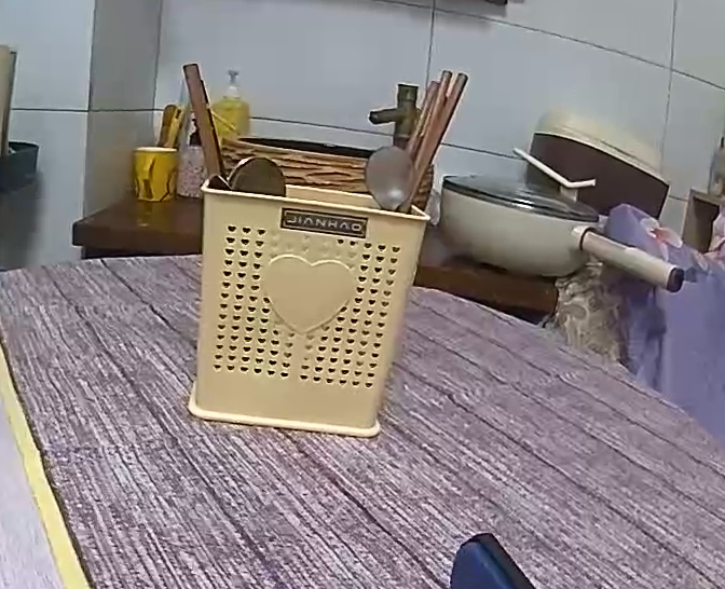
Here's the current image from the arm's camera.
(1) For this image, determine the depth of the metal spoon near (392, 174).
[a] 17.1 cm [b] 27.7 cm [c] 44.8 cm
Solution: c
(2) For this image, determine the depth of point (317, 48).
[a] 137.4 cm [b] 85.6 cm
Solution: a
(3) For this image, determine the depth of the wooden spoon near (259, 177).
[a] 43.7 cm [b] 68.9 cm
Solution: a
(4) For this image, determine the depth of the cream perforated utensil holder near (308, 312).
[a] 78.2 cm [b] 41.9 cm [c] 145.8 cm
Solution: b
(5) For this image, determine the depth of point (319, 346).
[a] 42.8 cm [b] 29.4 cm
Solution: a
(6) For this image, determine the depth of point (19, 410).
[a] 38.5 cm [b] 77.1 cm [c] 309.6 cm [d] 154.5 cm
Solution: a
